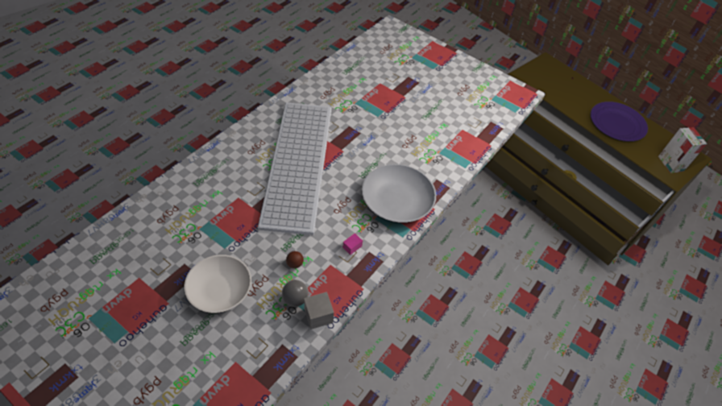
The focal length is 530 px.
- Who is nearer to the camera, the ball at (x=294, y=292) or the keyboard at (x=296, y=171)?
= ball
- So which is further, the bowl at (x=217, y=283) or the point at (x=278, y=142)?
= point at (x=278, y=142)
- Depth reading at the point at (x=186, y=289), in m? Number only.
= 1.10
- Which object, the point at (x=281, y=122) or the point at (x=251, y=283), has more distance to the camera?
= point at (x=281, y=122)
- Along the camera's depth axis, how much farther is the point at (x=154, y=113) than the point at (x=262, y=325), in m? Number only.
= 1.64
